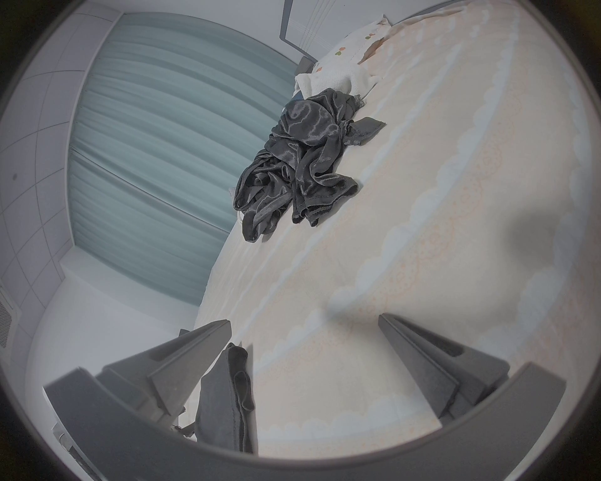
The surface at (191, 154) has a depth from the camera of 117.3 centimeters.
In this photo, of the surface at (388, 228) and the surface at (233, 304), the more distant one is the surface at (233, 304).
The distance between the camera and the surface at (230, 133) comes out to 115.9 centimeters.
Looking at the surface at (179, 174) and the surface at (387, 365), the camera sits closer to the surface at (387, 365).
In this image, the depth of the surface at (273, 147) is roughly 29.5 centimeters.
